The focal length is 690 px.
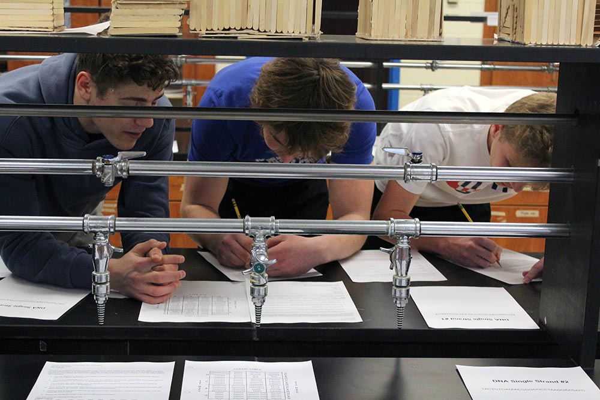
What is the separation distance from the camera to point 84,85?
62.4 inches

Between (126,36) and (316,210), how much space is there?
1.26 meters

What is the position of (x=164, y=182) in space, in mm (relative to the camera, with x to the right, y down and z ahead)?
(-356, -47, 1807)

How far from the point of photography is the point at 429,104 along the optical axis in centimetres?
192

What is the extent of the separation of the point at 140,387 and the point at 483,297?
0.78 m

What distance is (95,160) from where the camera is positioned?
3.91ft

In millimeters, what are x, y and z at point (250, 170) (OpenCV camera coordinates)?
(-86, -51, 1204)

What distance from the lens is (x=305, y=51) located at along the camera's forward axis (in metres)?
1.05

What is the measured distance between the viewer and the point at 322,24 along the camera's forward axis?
3.04m

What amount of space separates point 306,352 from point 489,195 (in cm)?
96

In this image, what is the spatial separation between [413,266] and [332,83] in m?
0.51

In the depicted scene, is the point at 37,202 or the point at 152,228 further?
the point at 37,202

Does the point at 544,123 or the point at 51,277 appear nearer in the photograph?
the point at 544,123

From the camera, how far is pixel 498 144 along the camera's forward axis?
171cm

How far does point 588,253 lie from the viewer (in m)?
1.23

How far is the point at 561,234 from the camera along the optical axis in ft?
4.25

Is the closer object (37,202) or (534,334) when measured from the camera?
(534,334)

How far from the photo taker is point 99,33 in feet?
3.61

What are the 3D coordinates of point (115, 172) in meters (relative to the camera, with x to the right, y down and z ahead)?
(-0.32, -0.05, 1.18)

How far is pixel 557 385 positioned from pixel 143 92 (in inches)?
39.7

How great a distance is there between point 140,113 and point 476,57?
1.87 feet
